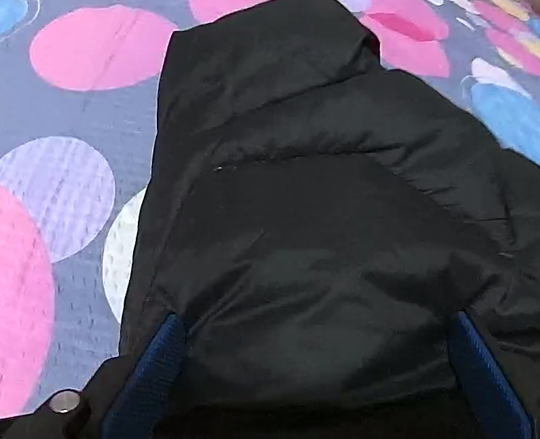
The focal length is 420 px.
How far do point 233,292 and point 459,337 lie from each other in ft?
0.203

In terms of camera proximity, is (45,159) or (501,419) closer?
(501,419)

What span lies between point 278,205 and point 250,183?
0.014 meters

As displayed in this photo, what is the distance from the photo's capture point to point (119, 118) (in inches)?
10.24

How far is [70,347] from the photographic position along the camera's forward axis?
6.76 inches

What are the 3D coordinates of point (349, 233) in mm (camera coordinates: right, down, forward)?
(22, 4, 114)

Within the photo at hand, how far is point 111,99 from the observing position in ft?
0.879

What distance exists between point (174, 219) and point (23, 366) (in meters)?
0.107

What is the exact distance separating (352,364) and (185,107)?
0.123m

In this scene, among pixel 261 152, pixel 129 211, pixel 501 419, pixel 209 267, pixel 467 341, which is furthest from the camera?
pixel 129 211

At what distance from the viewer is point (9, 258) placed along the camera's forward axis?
18.7 cm

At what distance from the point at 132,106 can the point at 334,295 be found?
0.219 m

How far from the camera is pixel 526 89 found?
429 mm

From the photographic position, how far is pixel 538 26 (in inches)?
26.17

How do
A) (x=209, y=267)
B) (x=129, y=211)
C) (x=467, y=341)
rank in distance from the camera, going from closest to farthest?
(x=467, y=341)
(x=209, y=267)
(x=129, y=211)

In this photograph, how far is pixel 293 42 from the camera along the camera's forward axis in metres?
0.164

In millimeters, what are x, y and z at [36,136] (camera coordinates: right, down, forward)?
(-152, -52, 234)

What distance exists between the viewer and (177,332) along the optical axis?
0.105 m

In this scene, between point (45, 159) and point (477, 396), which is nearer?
point (477, 396)

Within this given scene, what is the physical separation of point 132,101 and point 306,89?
0.164 m

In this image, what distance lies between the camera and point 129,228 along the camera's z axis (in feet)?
0.709

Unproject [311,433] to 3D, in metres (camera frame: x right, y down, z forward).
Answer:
(0.010, 0.056, 0.099)
